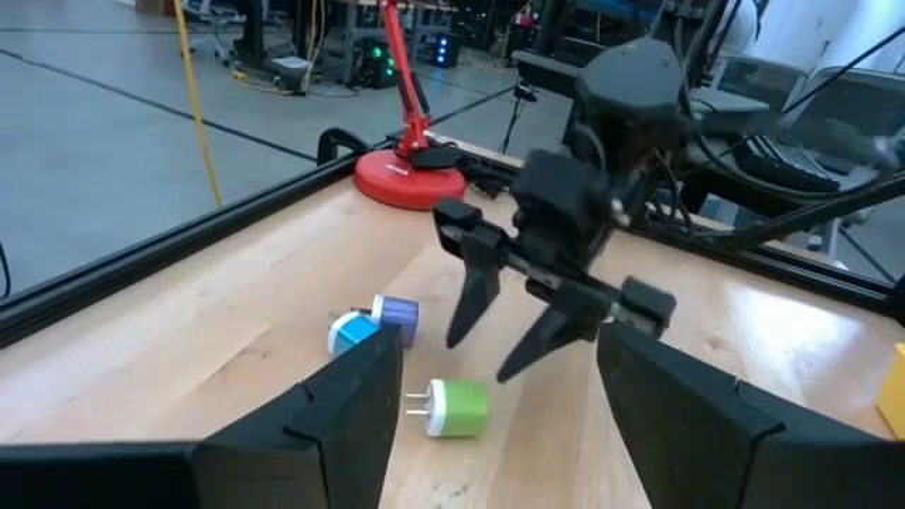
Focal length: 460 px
Estimate the left/right move needed to align the gripper with the pale purple plug cube seen at (398,314). Use centimeters. Format: JSON Use signs: + is right. Answer: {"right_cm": -5.4}
What advance is still needed to bring the fingertips level with the pale purple plug cube seen at (398,314) in centimeters? Format: JSON Answer: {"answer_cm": 20.7}
